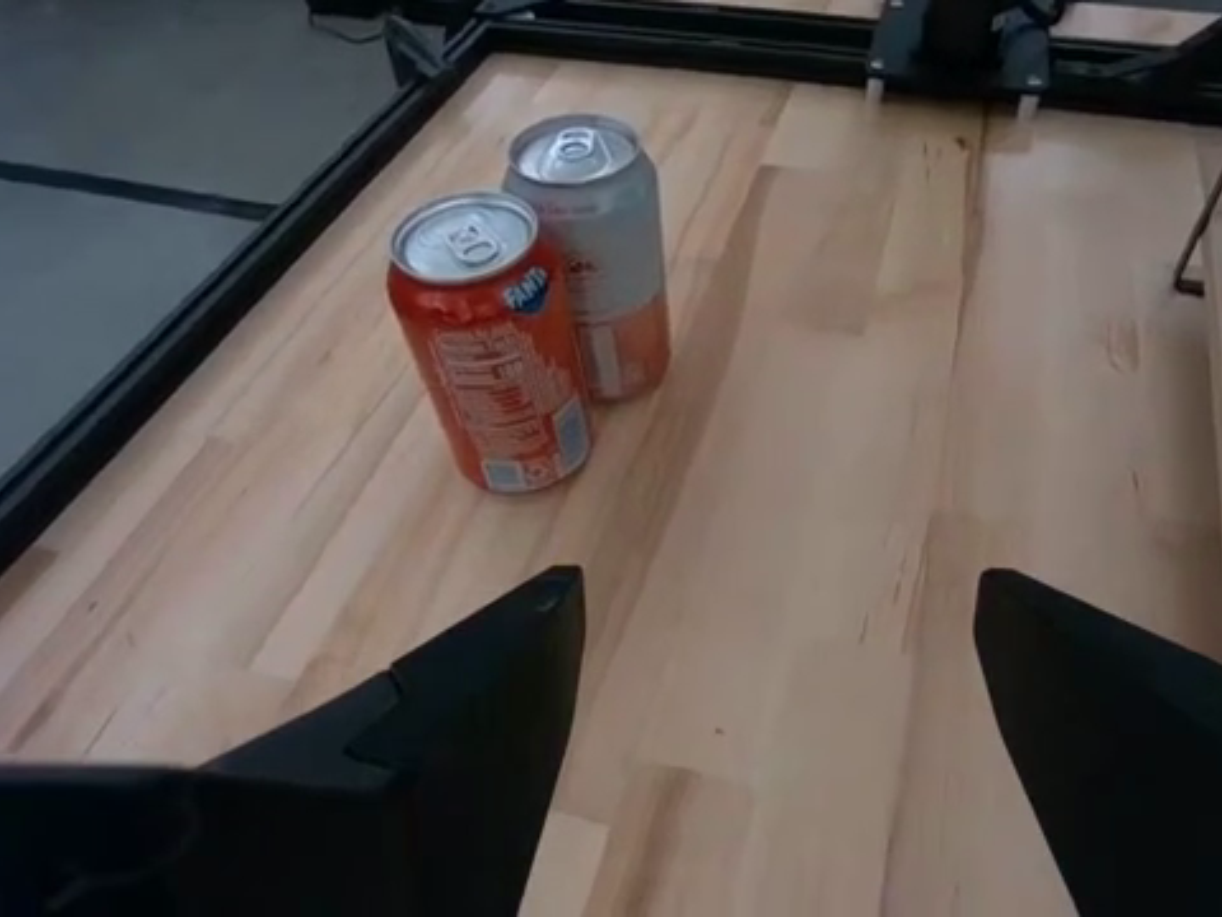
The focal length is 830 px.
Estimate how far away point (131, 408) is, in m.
0.406
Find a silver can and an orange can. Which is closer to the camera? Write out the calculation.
Silver can: at (581, 174), depth ≈ 32.6 cm
Orange can: at (479, 281), depth ≈ 28.7 cm
Depths: 28.7 < 32.6
Closer to the camera: orange can
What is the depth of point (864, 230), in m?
0.498
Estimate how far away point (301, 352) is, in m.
0.442
